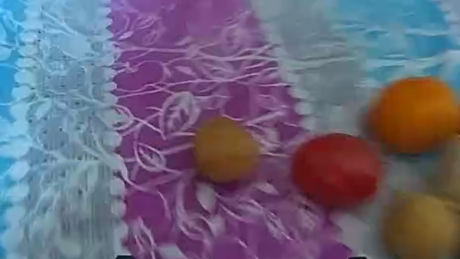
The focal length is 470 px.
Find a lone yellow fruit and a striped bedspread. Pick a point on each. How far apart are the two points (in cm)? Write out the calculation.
Lone yellow fruit: at (226, 149), depth ≈ 16.0 cm
Striped bedspread: at (14, 101), depth ≈ 16.8 cm
Offset across the image ≈ 8.5 cm
Depth offset = 16.8 - 16.0 = 0.8 cm
Total distance = √(offset across the image² + depth offset²) = √(8.5² + 0.8²) = 8.5 cm
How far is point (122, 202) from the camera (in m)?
0.15
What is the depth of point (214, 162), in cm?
15.8
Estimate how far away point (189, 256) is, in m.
0.15
